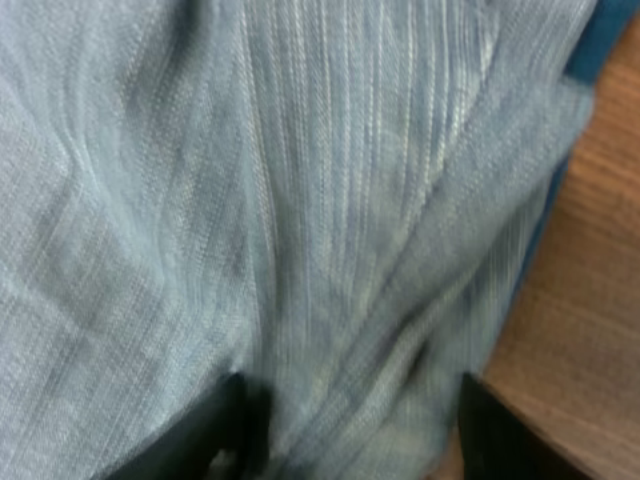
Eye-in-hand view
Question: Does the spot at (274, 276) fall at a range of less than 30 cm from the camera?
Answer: Yes.

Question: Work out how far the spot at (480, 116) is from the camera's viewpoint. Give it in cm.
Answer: 11.7 cm.

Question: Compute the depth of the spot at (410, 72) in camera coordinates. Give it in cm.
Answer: 11.8 cm.

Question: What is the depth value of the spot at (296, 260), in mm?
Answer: 125 mm.

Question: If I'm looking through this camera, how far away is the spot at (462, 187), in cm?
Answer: 11.9 cm.

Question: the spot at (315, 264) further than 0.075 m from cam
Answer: Yes.

